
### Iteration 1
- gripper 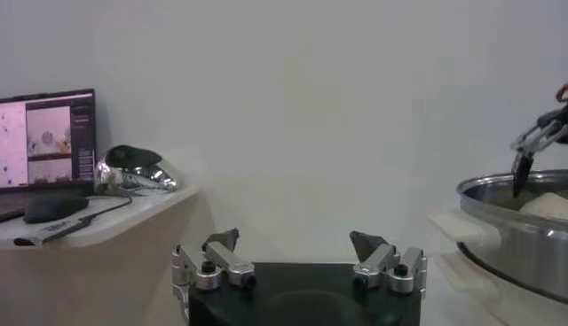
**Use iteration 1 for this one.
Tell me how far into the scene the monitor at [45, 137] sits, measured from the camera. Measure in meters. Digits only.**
0.733


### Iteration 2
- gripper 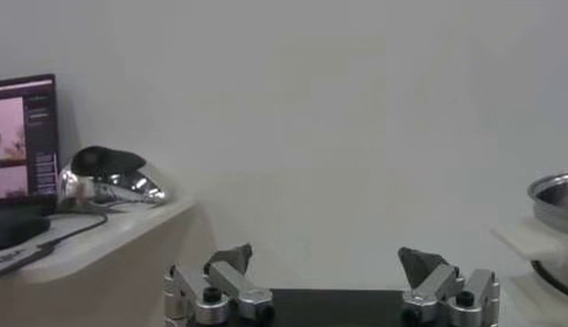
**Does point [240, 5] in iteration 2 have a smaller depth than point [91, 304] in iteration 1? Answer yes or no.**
Yes.

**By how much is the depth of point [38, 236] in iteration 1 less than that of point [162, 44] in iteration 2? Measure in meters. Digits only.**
0.366


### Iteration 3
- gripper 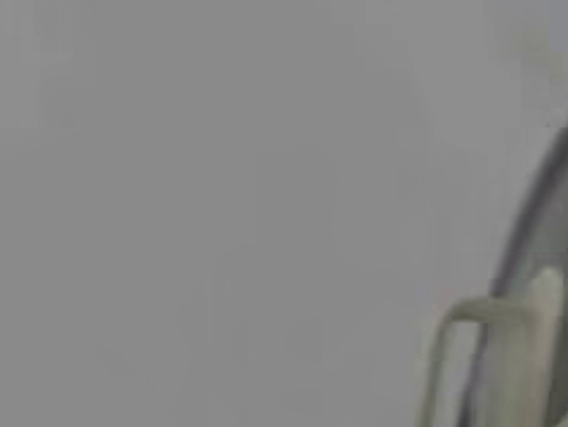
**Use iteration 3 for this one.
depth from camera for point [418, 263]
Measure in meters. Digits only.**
0.651

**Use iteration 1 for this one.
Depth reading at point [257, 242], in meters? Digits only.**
0.727

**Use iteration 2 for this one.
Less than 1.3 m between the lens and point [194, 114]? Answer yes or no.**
Yes.

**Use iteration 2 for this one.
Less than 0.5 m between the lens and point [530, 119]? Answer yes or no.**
No.

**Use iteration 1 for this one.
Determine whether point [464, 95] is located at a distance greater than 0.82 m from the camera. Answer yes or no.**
No.

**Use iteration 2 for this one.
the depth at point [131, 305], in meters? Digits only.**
0.814

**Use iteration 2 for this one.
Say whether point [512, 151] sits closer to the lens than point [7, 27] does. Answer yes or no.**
Yes.

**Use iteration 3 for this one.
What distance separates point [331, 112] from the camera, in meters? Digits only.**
0.670

